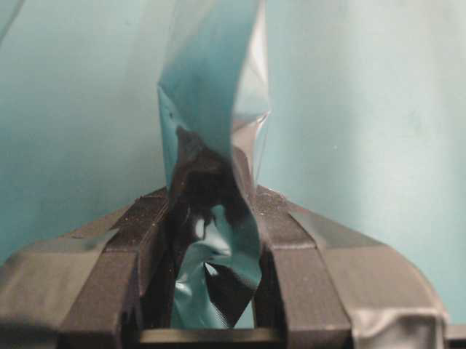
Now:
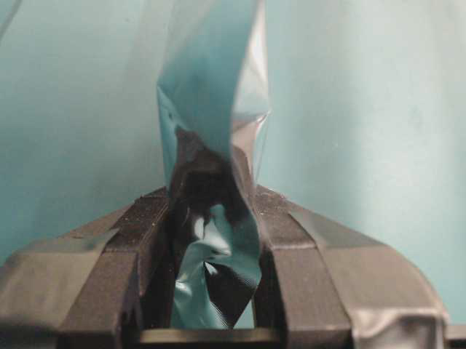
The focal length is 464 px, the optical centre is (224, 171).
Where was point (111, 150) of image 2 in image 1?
[111, 151]
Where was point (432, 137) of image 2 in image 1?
[431, 138]
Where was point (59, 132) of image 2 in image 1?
[59, 133]
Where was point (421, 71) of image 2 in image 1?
[420, 73]
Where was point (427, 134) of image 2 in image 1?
[426, 136]
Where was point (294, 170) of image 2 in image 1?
[294, 171]
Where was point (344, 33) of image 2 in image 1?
[343, 36]
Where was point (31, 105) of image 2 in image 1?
[31, 106]
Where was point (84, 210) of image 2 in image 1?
[84, 210]
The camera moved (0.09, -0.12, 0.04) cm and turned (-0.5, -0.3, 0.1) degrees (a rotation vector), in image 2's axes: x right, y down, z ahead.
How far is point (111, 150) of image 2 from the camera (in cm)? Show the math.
Match in image 1: (111, 151)
Lens distortion: small
With the camera's turn undone = (111, 151) rotated by (0.5, 0.3, -0.1) degrees = (113, 147)
Parallax in y = 147 - 150 = -3 px, too small to triangulate
Depth by eye: about 18.7 cm
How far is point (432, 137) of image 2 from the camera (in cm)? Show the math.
Match in image 1: (431, 138)
Lens distortion: small
With the camera's turn undone = (431, 138) rotated by (0.5, 0.3, -0.1) degrees = (434, 133)
Parallax in y = 133 - 137 = -4 px, too small to triangulate
Depth by eye: about 19.4 cm
